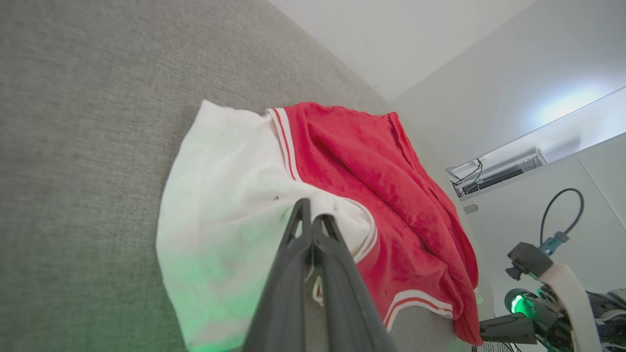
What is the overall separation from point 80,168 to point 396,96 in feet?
2.542

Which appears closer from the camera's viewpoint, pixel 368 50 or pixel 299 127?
pixel 299 127

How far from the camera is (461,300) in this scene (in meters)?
0.276

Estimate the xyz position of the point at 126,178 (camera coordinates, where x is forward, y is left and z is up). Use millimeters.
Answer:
(112, 86, -4)

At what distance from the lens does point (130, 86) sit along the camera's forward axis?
0.128 metres

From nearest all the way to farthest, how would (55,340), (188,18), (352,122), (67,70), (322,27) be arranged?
(55,340), (67,70), (188,18), (352,122), (322,27)

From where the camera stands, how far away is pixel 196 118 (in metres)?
0.142

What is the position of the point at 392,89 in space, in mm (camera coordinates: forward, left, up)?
(711, -240, 237)

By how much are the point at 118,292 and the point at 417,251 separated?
0.251 m

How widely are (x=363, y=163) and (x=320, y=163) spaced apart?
2.03 inches

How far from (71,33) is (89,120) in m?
0.053

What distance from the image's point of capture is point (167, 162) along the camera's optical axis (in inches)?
4.97

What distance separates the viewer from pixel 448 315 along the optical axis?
0.280 m

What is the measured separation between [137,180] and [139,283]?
4.7cm

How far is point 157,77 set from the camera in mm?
140

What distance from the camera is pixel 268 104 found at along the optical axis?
19.5 centimetres

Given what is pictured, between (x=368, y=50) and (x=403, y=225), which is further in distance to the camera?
(x=368, y=50)

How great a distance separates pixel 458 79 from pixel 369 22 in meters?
0.429

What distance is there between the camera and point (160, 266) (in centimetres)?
10.6

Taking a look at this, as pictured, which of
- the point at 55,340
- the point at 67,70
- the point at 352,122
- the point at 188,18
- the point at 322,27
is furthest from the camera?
the point at 322,27

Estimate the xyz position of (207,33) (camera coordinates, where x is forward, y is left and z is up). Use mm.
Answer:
(183, 79, 105)

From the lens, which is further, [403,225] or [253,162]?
[403,225]

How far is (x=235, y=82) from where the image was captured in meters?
0.180
